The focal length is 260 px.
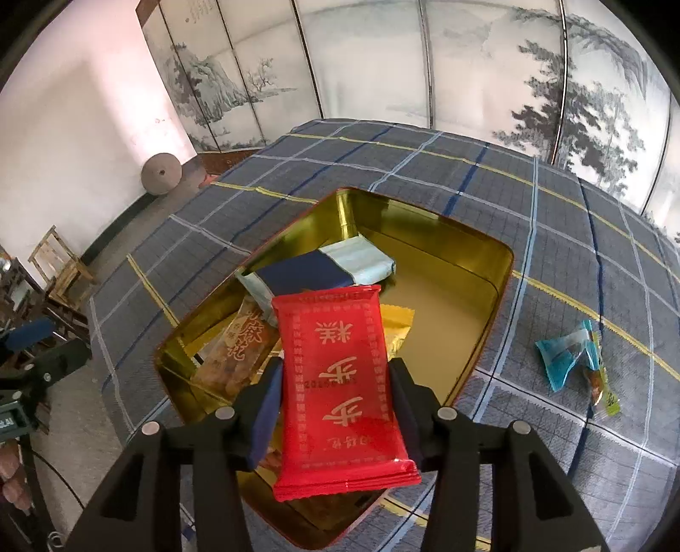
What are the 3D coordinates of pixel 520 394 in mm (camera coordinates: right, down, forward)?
(134, 73, 144)

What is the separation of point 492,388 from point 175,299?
32.3cm

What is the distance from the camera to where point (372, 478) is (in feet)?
0.282

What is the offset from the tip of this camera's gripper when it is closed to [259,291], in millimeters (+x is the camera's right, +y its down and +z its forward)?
(-55, -38, 51)

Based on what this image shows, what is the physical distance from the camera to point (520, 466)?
0.045m

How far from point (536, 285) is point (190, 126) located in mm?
2294

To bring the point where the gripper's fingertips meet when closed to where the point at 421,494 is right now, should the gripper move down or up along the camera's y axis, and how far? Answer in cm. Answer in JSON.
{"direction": "down", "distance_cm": 9.0}

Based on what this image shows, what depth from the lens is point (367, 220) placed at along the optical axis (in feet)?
0.841

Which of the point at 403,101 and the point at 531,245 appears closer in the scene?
the point at 531,245

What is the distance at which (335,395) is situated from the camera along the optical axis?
105 millimetres

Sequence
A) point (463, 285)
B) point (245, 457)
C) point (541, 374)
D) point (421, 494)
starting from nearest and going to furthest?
point (245, 457), point (421, 494), point (541, 374), point (463, 285)

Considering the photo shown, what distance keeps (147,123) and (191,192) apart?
105.7 cm

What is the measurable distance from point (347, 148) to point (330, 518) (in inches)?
19.97

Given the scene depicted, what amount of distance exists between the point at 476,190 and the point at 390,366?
11.79 inches

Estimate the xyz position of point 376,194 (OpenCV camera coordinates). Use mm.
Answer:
(38, -91, 224)

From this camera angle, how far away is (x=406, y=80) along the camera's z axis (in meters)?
0.708

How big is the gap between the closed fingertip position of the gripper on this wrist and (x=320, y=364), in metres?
0.019

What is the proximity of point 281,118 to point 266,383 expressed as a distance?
143.6cm

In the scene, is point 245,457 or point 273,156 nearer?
point 245,457

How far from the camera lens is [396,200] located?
21.4 centimetres

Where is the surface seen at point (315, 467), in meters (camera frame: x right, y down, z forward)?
(-0.008, 0.069, 0.087)

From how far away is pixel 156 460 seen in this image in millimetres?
48

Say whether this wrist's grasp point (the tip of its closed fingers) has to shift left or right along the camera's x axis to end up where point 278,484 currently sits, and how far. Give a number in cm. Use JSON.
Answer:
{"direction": "left", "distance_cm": 2.4}

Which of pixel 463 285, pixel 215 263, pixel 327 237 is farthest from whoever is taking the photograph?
pixel 215 263

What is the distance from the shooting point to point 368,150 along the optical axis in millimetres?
406

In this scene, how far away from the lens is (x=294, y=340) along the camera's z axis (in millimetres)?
119

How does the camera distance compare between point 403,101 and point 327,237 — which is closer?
point 327,237
